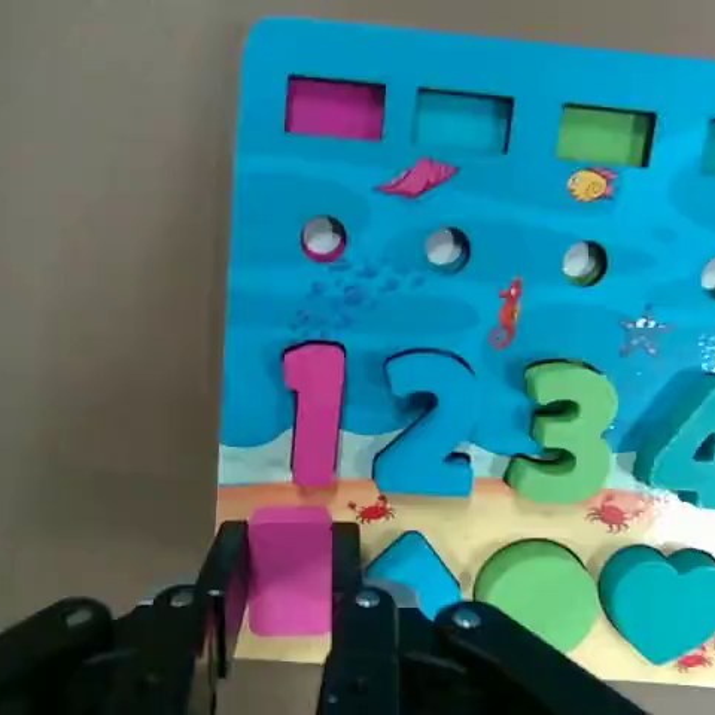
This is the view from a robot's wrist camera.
If I tell a helper to swap the teal heart at x=666, y=602 with the green circle at x=534, y=580, in which direction would they carry the teal heart at x=666, y=602 across the image, left or right?
Left
Name the side of the green circle at x=534, y=580 where the teal heart at x=666, y=602 is, right or left.
Right
